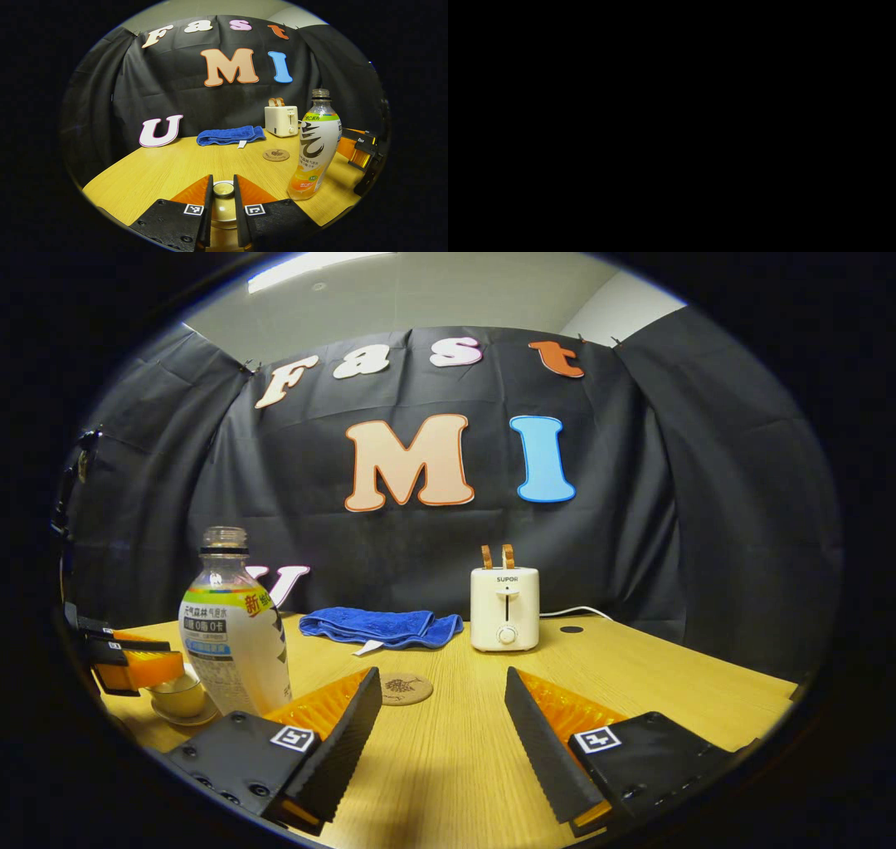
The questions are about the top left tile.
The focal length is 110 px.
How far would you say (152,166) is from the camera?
12.53 inches

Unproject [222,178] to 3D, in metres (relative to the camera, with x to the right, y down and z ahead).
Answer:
(-0.005, 0.147, 0.257)

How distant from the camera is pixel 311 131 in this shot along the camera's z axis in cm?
10.5

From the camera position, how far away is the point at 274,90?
2.461 ft

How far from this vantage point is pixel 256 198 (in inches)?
3.48

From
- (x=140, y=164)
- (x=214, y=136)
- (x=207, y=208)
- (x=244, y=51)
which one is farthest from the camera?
(x=244, y=51)

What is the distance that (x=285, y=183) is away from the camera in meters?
0.201

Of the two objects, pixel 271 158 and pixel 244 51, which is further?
pixel 244 51

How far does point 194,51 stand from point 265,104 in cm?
69.8

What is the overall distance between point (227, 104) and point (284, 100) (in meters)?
0.455

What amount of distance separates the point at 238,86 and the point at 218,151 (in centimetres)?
52.5

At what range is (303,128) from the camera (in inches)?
4.61

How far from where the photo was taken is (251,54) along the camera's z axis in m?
0.646

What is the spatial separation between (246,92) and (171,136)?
0.594m

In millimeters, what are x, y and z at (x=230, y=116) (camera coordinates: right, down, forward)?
(40, -93, 803)

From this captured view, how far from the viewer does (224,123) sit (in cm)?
81.9

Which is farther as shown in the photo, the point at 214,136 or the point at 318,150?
the point at 214,136

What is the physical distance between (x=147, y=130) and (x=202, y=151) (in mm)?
495

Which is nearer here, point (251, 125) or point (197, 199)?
point (197, 199)

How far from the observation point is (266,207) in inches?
2.49

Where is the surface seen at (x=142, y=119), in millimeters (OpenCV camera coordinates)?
(-655, -73, 717)

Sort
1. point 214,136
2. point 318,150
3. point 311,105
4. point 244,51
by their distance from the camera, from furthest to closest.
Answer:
point 311,105 → point 244,51 → point 214,136 → point 318,150

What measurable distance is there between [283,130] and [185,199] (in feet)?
1.844
